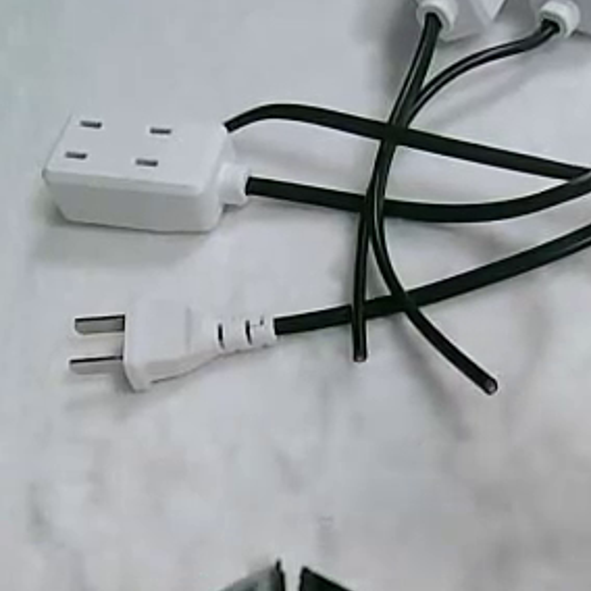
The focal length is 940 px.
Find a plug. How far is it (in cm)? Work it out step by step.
Position in the image: (117, 171)
Endpoints: (46, 166), (245, 183)
Size in the image = √((245 - 46)² + (183 - 166)²) = 200 px
Real size ≈ 5.5 cm
Distance from the camera = focal length × real size / size in the image = 940 × 5.5 / 200 = 25.9 cm
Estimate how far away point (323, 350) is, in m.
0.237
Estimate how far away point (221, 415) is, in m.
0.234
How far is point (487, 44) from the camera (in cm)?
27.8
